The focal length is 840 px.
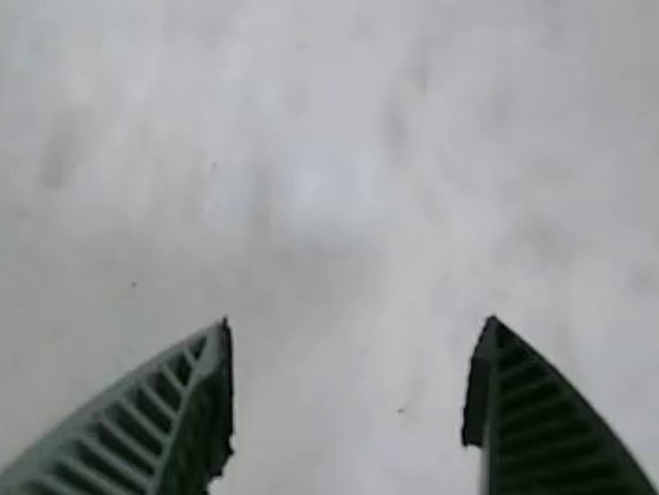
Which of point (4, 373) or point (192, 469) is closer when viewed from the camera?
point (192, 469)

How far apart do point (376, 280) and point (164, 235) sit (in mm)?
43

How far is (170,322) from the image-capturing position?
0.164 metres

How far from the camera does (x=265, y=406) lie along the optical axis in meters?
0.161

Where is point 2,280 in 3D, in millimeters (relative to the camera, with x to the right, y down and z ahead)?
(-67, 7, 169)

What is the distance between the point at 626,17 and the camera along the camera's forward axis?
159 mm

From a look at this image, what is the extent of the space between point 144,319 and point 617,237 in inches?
3.56

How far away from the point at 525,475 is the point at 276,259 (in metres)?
0.073

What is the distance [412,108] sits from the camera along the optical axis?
0.162 metres

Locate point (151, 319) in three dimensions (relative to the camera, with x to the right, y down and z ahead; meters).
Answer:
(-0.035, 0.014, 0.165)

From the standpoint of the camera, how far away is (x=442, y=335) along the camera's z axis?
0.159m

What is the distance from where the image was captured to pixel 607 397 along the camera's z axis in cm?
15.6

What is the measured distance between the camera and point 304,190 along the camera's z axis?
163 millimetres

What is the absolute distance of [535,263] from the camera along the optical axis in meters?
0.158

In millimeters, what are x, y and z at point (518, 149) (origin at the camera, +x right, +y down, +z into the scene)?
(35, -18, 159)

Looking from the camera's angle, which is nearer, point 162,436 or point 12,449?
point 162,436

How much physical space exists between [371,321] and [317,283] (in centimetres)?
1.2

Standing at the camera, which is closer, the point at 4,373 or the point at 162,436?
the point at 162,436

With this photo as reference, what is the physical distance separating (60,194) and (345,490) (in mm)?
81

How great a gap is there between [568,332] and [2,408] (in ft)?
0.362

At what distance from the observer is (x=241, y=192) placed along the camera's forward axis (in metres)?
0.164
